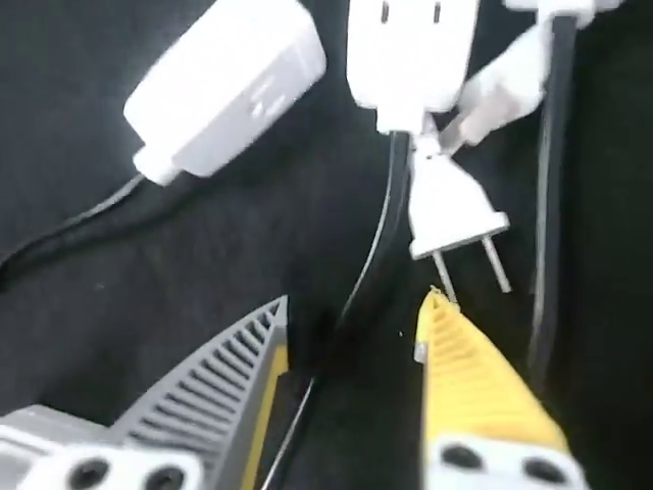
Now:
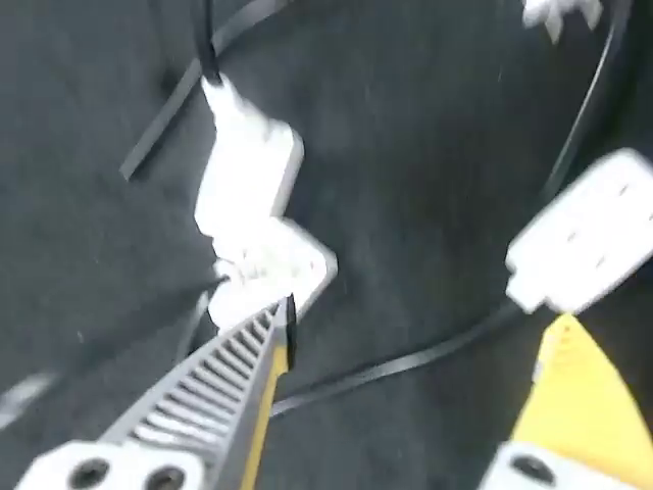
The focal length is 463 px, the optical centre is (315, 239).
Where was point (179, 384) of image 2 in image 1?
on the gripper
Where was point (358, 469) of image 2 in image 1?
out of view
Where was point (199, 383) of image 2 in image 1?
on the gripper
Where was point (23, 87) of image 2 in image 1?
out of view
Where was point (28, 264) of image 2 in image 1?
out of view
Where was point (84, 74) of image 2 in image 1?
out of view
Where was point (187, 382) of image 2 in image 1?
on the gripper
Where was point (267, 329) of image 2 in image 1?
on the gripper
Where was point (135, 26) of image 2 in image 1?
out of view
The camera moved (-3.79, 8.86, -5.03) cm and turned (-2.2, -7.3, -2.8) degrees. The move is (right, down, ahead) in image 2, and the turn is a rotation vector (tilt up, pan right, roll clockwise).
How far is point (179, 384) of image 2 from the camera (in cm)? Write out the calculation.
Match in image 1: it moves with the camera, so can't triangulate
Estimated depth ≈ 9.3 cm
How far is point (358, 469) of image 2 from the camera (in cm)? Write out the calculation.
Match in image 1: out of view, so can't triangulate
Estimated depth ≈ 18.5 cm
